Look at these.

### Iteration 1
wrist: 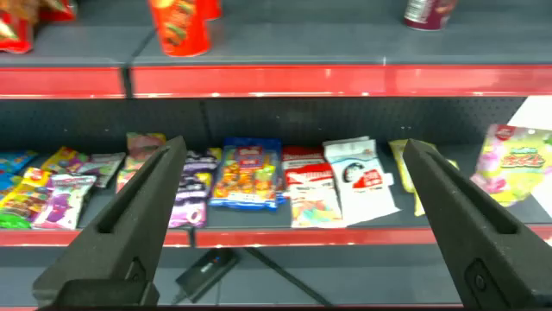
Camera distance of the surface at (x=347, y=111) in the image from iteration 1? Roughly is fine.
around 31 in

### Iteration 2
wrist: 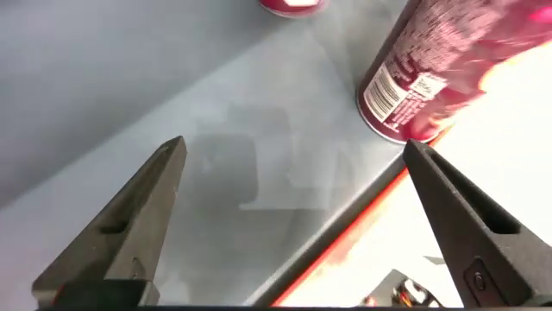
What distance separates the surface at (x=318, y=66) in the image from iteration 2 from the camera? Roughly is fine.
around 9 in
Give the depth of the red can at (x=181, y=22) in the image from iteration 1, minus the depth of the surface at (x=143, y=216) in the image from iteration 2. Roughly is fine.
11 in
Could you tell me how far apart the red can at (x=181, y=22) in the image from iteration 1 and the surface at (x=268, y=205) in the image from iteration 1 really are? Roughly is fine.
around 17 in
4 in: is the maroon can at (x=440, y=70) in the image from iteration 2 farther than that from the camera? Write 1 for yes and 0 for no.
1
